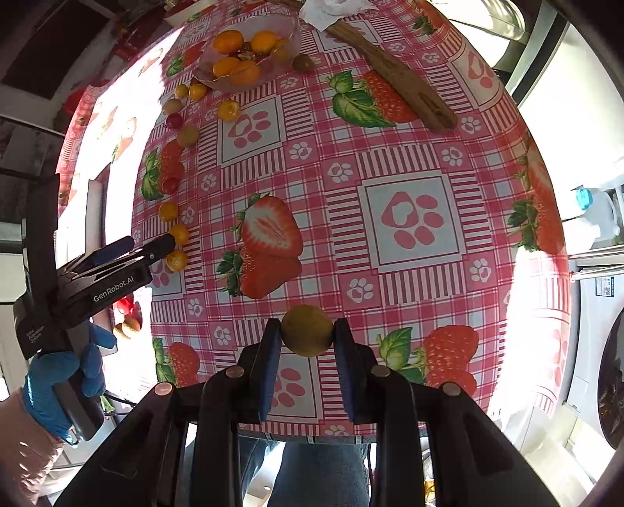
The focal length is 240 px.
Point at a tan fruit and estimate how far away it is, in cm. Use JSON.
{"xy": [306, 326], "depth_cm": 11.2}
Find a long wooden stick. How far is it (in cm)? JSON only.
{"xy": [421, 97], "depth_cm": 15.3}
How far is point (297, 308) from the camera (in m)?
0.118
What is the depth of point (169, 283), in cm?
22.9
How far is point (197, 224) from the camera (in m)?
0.220
